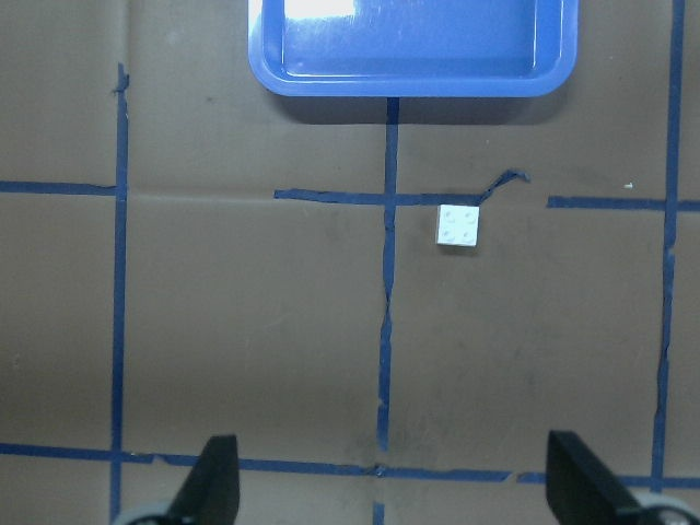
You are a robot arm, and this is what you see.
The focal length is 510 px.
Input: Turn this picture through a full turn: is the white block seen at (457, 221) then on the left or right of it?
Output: right
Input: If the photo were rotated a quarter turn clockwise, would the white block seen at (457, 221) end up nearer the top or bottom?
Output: bottom
